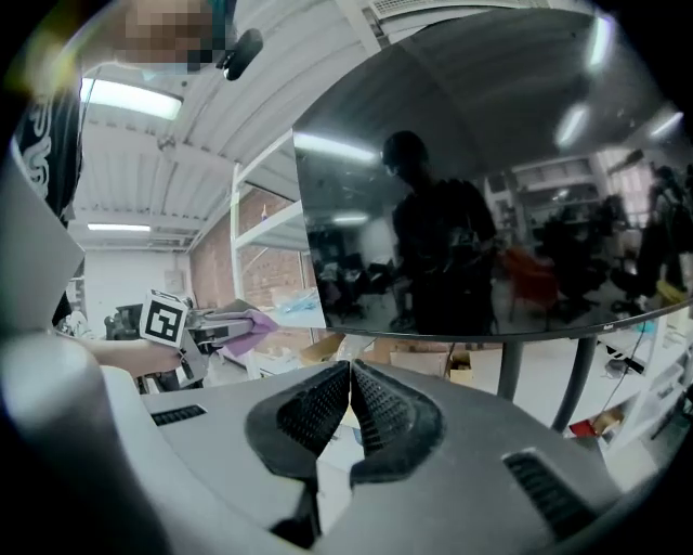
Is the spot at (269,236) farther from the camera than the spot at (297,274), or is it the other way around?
The spot at (297,274) is further away.
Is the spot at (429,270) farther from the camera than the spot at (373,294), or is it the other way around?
The spot at (373,294) is further away.
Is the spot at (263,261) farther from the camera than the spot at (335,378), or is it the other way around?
The spot at (263,261) is further away.
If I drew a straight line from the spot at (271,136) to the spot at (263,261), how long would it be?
Straight line: 143.3 centimeters.
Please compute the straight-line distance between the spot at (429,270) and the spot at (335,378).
They're about 25.1 centimeters apart.
